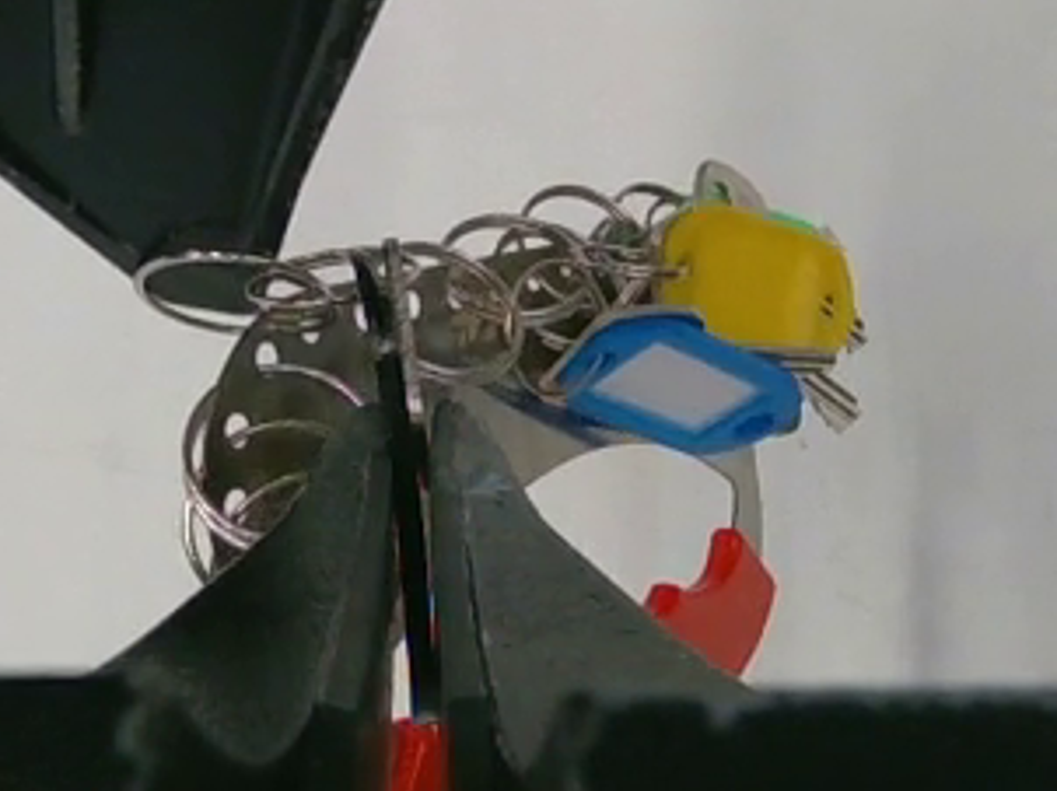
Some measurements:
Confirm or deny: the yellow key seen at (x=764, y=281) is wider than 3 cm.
no
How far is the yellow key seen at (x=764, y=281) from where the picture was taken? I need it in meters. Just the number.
0.185
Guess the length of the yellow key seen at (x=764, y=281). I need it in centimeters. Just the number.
2.7
